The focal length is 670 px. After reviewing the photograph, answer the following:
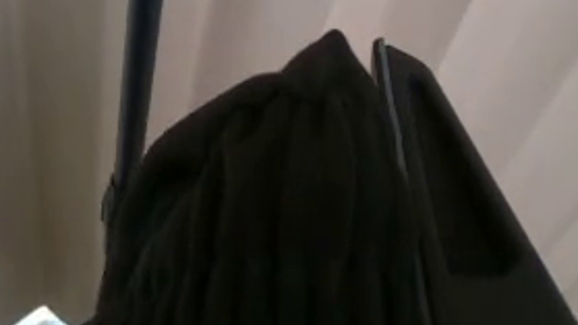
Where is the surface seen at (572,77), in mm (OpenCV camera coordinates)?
(366, -110, 841)

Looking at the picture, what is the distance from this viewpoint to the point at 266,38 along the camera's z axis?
0.759 meters

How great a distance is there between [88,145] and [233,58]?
8.94 inches

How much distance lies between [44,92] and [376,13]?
41.4 centimetres

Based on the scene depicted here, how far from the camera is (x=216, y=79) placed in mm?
812

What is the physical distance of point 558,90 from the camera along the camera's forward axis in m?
0.856

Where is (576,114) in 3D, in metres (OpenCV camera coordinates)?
(0.396, -0.066, 0.901)

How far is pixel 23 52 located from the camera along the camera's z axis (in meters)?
0.787

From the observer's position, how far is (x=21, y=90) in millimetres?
833

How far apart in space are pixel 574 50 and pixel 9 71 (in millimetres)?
688

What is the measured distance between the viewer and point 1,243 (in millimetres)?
1018

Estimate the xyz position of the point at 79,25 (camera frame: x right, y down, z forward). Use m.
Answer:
(-0.223, -0.147, 0.709)

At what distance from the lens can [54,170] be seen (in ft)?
3.072

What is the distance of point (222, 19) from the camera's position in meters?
0.748

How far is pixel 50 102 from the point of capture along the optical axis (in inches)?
32.77
